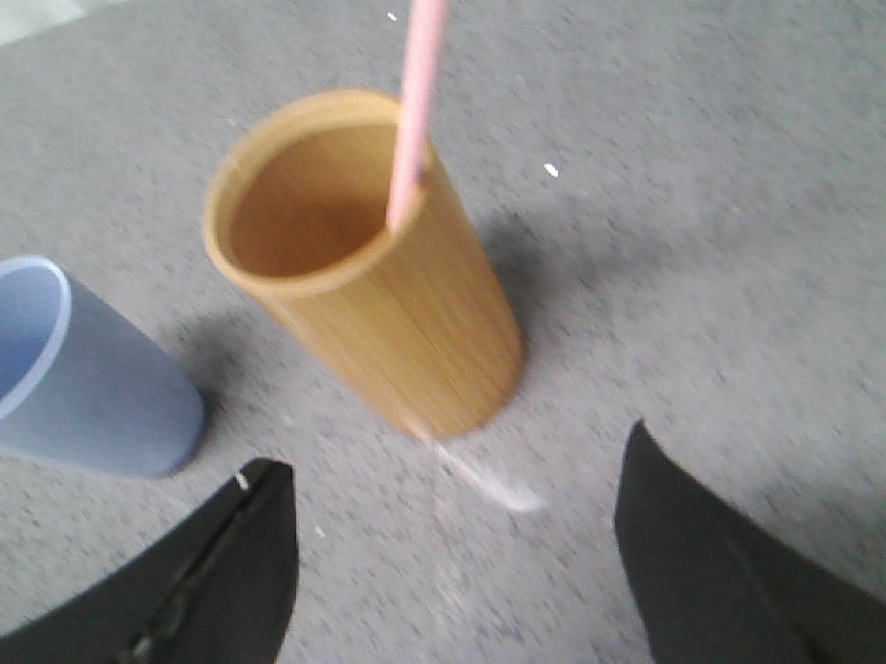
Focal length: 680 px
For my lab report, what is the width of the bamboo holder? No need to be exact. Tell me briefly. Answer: About 71 millimetres across.
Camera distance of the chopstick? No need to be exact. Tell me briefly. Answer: The camera is 183 millimetres from the chopstick.
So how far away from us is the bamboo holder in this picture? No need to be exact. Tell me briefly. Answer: Close to 201 millimetres.
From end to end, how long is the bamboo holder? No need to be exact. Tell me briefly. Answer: 150 millimetres.
